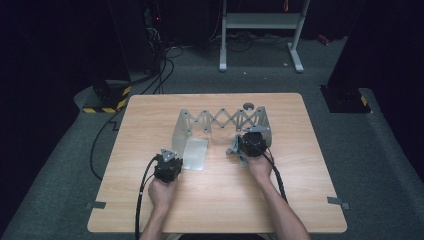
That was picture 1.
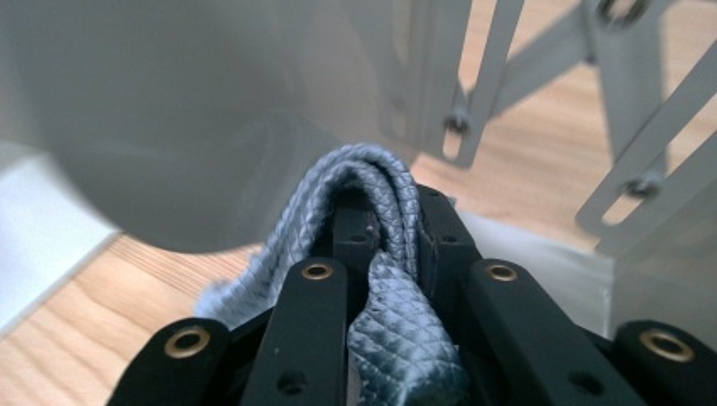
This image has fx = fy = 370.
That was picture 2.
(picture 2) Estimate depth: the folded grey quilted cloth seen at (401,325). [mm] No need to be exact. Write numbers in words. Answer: Sixty-nine millimetres
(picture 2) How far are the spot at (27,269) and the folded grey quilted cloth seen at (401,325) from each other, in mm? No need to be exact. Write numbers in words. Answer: One hundred eighty-two millimetres
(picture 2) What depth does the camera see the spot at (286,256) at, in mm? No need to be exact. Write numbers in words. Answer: Ninety-four millimetres
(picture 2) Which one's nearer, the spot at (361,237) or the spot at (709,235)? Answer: The spot at (361,237)
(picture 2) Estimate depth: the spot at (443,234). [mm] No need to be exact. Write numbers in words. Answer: Eighty-three millimetres
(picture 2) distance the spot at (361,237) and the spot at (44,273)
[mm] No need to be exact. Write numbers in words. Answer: One hundred sixty-two millimetres
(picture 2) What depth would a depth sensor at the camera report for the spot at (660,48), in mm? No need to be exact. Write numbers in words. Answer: Ninety-one millimetres
